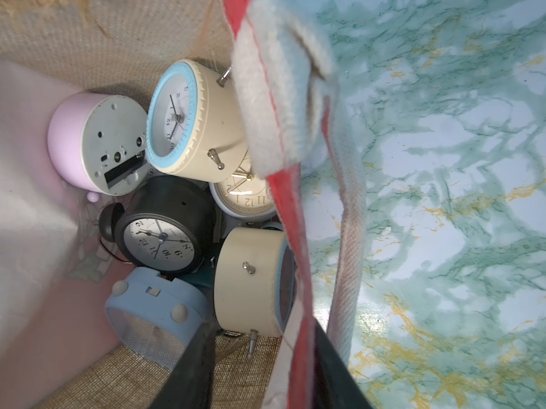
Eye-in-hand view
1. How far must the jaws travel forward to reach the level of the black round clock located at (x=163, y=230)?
About 12.3 cm
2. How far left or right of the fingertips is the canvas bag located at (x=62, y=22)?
Left by 9.2 cm
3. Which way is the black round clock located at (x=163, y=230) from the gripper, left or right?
Left
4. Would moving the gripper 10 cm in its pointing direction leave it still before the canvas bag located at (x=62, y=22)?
No
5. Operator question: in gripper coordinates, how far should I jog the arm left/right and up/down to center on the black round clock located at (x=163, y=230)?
Left by 7.5 cm / down by 4.2 cm
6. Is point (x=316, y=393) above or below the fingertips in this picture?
Below
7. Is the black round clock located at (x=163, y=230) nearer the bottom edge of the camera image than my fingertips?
No
